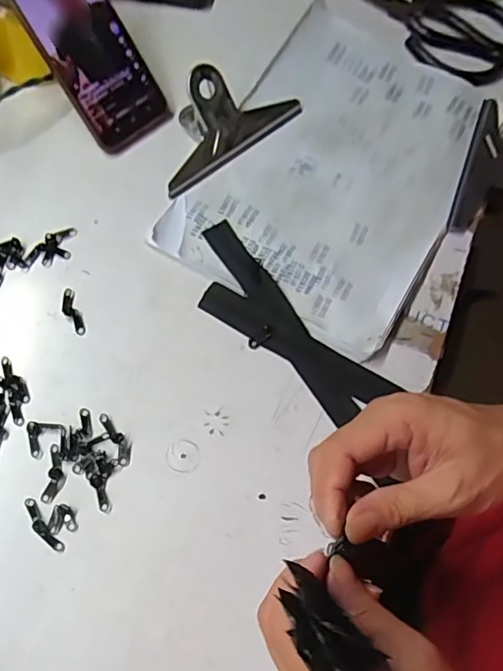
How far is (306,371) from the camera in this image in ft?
1.396

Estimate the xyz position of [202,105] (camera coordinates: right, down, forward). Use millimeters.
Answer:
(-47, -182, 501)

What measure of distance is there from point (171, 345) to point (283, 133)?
0.224 meters

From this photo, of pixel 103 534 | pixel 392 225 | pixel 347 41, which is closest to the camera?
pixel 103 534

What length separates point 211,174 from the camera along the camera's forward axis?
0.497 m

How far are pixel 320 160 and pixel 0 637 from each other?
0.470 metres

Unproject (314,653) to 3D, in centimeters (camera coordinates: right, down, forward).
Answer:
(2.6, 13.1, 19.2)

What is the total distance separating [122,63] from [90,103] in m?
0.046

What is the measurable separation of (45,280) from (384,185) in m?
0.302

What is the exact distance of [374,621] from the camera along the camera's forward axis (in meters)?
0.244

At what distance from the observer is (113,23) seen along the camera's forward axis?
514 mm

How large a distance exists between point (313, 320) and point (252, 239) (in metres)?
0.091

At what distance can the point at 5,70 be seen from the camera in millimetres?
536

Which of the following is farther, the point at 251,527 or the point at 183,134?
the point at 183,134

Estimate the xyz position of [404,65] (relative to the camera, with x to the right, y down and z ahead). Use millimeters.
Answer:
(135, -235, 589)

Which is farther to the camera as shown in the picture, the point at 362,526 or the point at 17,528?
the point at 17,528

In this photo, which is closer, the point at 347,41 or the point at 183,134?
the point at 183,134

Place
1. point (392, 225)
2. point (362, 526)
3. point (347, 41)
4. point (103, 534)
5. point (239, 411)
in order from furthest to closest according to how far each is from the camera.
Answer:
point (347, 41)
point (392, 225)
point (239, 411)
point (103, 534)
point (362, 526)

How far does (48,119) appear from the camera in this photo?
50.3cm

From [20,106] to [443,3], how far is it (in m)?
0.426

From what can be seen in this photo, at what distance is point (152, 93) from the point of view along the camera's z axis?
52.5 centimetres

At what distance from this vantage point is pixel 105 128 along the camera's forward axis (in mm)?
506

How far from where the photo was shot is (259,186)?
1.635 feet
